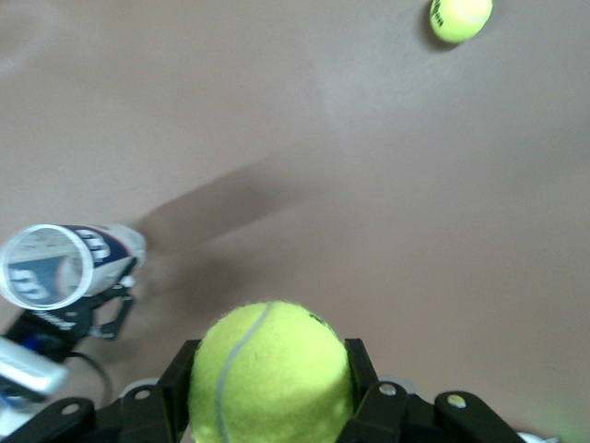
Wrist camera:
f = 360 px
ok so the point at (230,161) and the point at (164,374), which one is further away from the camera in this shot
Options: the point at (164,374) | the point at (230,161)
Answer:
the point at (230,161)
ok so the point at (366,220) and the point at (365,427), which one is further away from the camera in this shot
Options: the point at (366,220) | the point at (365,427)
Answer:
the point at (366,220)
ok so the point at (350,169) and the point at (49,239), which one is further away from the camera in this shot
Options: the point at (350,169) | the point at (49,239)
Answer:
the point at (350,169)
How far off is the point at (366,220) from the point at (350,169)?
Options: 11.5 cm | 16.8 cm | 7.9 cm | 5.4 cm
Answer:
7.9 cm
